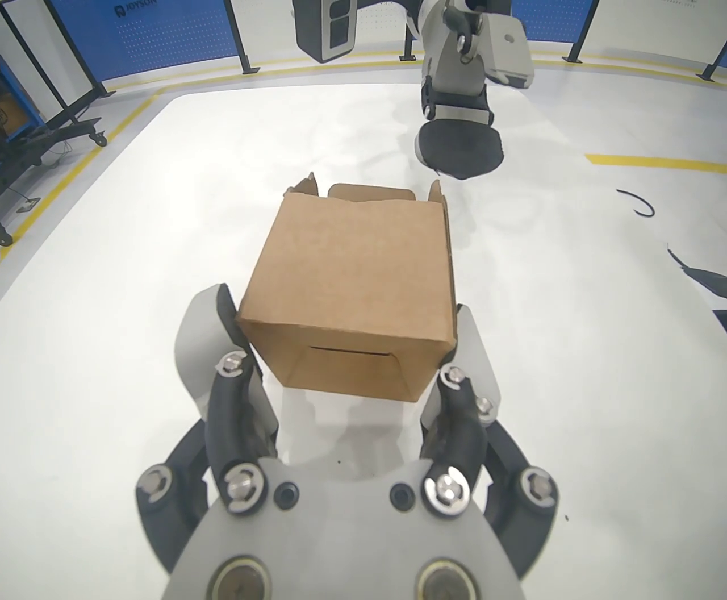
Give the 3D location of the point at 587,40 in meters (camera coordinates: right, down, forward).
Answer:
(2.167, -2.381, 2.129)

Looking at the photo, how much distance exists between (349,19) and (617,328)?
0.283 metres

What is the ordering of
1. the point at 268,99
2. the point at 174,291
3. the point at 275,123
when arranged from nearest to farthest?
1. the point at 174,291
2. the point at 275,123
3. the point at 268,99

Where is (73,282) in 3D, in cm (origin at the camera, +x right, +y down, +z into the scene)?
(-23.6, -1.9, 22.0)

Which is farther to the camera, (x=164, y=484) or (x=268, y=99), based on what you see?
(x=268, y=99)

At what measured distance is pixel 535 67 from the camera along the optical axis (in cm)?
214.3

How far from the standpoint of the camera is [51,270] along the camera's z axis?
0.753 feet

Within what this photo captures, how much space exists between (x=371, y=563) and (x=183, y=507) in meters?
0.048

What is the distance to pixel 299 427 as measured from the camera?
0.152 meters

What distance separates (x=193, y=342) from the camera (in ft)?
0.293

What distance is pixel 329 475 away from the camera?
0.138 metres

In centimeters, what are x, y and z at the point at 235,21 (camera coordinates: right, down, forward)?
(-92.6, -235.7, 207.9)

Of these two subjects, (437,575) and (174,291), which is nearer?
(437,575)

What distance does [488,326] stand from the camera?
0.186m

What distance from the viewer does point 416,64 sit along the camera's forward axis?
2267 mm

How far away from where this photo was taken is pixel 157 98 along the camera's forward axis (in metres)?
2.226

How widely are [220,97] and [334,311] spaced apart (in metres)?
0.530

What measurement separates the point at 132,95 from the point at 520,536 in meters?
3.660

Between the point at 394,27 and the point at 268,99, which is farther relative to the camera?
the point at 394,27

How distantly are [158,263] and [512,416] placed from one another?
0.941ft

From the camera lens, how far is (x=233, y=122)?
14.97 inches

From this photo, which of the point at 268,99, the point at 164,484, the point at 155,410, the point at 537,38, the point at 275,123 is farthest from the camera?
the point at 537,38

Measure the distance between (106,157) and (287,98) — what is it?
6.749ft
